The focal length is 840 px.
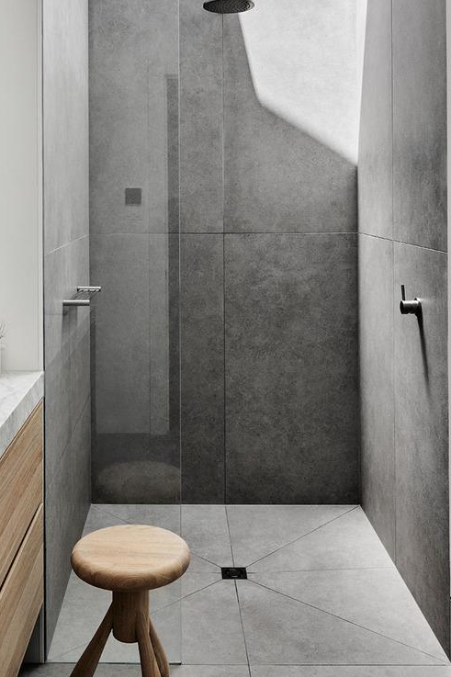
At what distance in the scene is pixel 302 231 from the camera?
3642 millimetres

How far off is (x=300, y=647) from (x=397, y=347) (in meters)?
1.05

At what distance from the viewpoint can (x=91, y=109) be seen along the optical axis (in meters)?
2.21

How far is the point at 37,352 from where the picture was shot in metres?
2.30

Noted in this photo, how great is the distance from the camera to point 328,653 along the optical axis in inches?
99.7

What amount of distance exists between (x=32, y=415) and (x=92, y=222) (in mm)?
543

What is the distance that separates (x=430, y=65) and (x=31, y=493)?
1654 millimetres

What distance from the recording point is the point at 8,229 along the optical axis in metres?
2.28

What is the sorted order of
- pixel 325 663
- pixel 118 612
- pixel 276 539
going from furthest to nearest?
pixel 276 539 → pixel 325 663 → pixel 118 612

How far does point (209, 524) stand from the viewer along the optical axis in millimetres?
3530

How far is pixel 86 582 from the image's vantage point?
209 centimetres

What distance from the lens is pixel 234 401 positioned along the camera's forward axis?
372 cm

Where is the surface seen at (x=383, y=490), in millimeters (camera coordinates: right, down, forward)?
(603, 580, 3251)

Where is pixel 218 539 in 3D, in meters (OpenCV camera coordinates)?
(-0.03, 0.80, 3.38)

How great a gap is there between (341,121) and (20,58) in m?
1.74

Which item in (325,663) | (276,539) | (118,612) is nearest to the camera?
(118,612)

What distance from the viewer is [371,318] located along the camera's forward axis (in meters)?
3.38

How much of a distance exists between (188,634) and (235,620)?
0.57 ft

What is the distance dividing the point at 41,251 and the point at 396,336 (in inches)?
52.5

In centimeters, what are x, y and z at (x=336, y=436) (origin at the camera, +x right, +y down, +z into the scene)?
(49, 43, 375)

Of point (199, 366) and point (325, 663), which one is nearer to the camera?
point (325, 663)

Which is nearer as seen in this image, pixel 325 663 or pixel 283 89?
pixel 325 663

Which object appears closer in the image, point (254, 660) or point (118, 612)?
point (118, 612)
